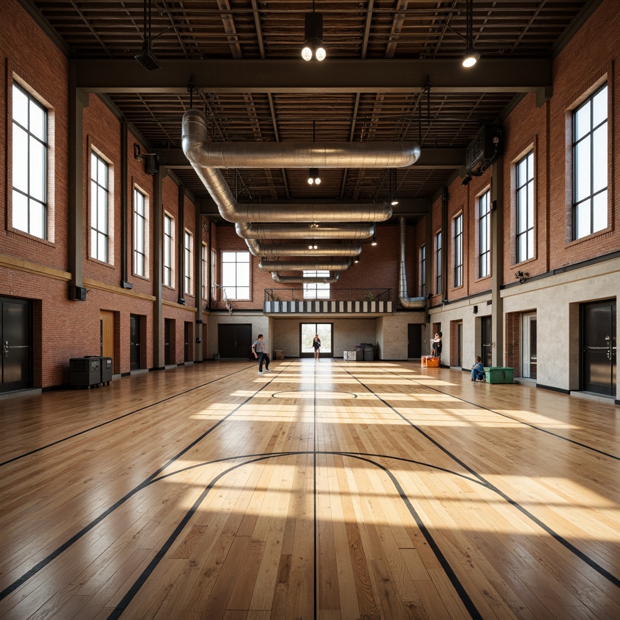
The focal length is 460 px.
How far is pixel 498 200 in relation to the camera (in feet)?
51.6

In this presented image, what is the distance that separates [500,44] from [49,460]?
13.5 m

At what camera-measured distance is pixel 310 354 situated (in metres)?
32.8

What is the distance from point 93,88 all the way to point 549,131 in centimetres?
1247

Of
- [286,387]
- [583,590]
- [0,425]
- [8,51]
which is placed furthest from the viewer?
[286,387]

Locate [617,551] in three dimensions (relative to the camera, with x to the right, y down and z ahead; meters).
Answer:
(2.08, 1.63, 3.09)

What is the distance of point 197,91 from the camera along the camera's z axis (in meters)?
12.2

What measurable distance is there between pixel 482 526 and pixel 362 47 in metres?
11.8

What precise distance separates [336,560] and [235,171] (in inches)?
701

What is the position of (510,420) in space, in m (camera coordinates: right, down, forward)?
(3.48, 1.92, 7.95)

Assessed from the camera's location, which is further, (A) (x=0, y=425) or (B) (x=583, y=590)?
(A) (x=0, y=425)

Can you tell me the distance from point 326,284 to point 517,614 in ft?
95.1

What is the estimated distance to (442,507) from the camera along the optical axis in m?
3.87

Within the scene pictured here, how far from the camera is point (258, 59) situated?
12094 mm

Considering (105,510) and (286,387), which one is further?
(286,387)

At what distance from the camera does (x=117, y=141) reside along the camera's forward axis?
1528 cm

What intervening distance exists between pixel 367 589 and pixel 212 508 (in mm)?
1668

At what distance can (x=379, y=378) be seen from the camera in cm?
1664

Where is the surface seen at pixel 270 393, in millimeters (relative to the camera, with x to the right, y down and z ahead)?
(-996, 2138, 11641)

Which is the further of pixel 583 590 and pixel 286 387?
pixel 286 387

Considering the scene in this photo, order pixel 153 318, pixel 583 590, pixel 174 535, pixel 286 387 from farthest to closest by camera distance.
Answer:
pixel 153 318
pixel 286 387
pixel 174 535
pixel 583 590

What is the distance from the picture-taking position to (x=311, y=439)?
6.43 m

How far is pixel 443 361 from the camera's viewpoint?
76.5 feet
